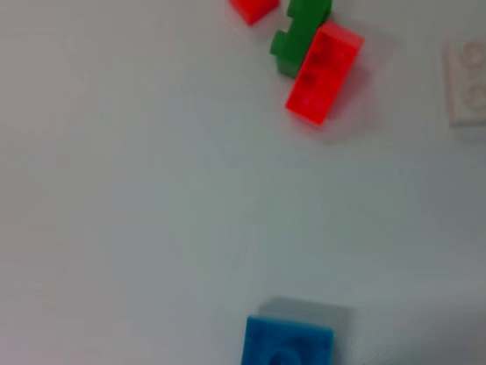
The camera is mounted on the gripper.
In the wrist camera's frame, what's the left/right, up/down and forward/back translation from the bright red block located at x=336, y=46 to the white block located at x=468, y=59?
right 0.053 meters; down 0.001 meters; forward 0.015 meters
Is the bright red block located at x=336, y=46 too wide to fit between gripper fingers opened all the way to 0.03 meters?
no
